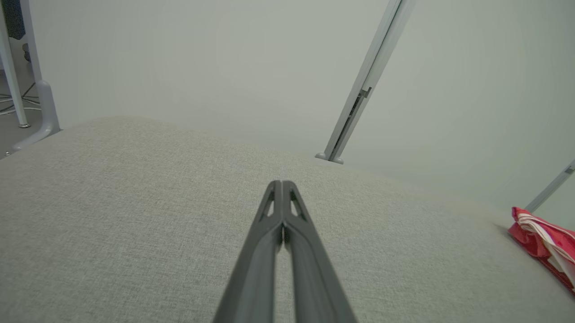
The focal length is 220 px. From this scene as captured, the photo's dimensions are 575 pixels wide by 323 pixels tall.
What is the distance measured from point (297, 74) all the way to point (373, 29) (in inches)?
9.64

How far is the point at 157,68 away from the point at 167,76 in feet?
0.11

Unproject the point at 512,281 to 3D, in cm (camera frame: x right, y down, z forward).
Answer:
(31.6, 15.6, 29.2)

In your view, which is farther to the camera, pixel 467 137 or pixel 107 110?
pixel 467 137

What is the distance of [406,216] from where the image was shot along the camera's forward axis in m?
0.34

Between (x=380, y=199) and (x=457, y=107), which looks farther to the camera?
(x=457, y=107)

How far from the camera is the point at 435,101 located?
0.71 meters

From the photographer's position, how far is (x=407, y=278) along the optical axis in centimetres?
23.7

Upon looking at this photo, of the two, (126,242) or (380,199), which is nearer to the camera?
(126,242)

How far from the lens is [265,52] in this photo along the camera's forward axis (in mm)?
630

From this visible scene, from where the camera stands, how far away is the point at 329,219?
0.919 ft

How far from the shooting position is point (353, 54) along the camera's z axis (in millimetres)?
638

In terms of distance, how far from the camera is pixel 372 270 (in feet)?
0.77

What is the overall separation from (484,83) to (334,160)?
536 millimetres

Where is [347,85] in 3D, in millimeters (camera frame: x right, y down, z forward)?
(184, -269, 683)

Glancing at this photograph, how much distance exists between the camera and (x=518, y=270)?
1.045 ft

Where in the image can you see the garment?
(545, 244)

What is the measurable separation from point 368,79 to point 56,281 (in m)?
0.76
